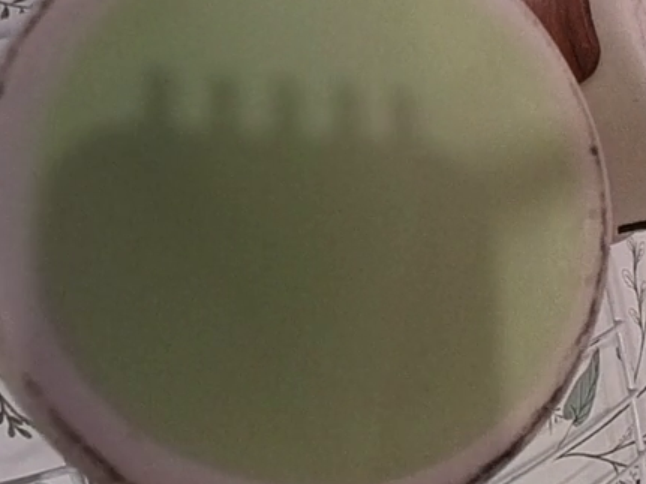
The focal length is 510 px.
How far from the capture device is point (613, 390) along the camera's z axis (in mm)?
198

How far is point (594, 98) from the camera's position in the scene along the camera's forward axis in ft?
0.277

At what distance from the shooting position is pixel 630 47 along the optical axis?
74 mm

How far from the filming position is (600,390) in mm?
196

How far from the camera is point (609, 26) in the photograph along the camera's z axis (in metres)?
0.076

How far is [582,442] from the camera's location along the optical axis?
192mm

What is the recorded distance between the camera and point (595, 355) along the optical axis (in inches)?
7.73

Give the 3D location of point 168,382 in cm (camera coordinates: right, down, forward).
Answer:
(-1.3, 1.2, 4.1)

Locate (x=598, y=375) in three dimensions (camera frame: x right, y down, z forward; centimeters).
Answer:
(12.0, 5.9, 19.6)

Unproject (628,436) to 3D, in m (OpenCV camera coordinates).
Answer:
(0.144, 0.092, 0.199)

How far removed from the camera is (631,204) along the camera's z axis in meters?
0.096

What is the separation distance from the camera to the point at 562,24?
87mm
